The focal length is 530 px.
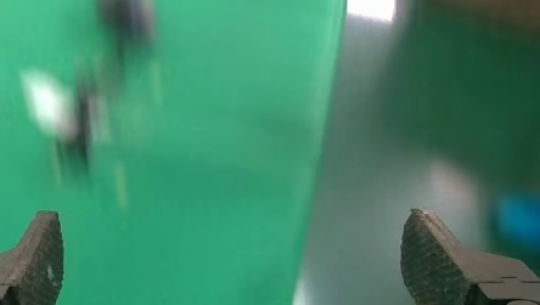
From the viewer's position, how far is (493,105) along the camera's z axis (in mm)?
505

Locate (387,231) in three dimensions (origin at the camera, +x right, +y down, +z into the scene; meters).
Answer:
(0.090, 0.062, 0.423)

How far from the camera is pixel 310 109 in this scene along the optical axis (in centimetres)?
46.4

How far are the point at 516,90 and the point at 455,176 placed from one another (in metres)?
0.119

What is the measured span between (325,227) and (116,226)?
0.525 feet

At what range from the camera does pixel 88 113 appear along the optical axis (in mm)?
426

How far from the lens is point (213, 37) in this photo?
486 millimetres

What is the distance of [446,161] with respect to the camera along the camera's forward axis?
0.466 m

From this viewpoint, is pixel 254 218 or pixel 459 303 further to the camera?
pixel 254 218

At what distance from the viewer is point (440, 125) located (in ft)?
1.586

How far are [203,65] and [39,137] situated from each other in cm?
15.4

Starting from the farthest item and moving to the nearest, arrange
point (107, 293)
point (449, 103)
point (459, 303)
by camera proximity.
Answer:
1. point (449, 103)
2. point (107, 293)
3. point (459, 303)

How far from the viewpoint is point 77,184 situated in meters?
0.394

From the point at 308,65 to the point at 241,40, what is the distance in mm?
64

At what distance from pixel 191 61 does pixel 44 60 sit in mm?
127

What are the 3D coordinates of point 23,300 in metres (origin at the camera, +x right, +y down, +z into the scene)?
(-0.057, 0.034, 0.113)

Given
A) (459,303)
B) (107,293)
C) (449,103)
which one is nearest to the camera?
(459,303)

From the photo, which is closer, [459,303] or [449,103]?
[459,303]

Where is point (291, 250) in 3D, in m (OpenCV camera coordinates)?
(0.015, 0.074, 0.398)

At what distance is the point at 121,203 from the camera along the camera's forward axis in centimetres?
39.3

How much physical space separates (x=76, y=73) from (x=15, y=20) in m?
0.083

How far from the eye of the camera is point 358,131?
1.521 feet
